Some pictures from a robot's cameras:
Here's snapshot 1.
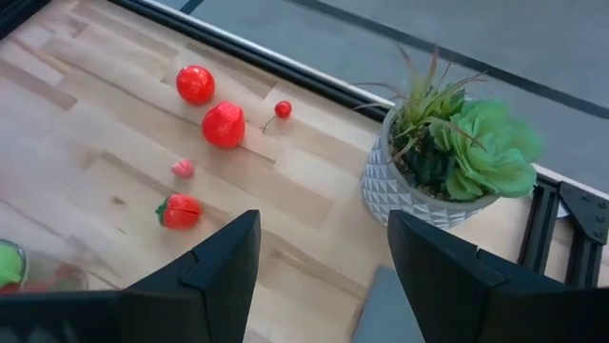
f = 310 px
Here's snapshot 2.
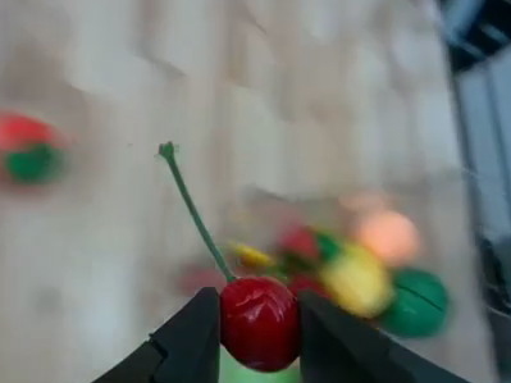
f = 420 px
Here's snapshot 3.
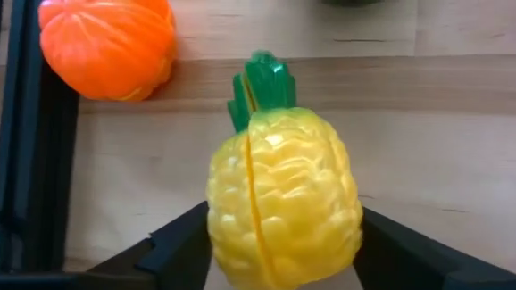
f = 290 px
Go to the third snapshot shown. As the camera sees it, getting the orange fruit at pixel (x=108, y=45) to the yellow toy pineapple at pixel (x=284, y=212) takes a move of 5.9 cm right, 5.5 cm down and 2.2 cm back.
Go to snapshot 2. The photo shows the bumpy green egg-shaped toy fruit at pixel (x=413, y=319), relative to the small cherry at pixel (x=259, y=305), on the right.
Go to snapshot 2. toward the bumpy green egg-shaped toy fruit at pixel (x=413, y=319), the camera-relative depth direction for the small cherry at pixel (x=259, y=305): farther
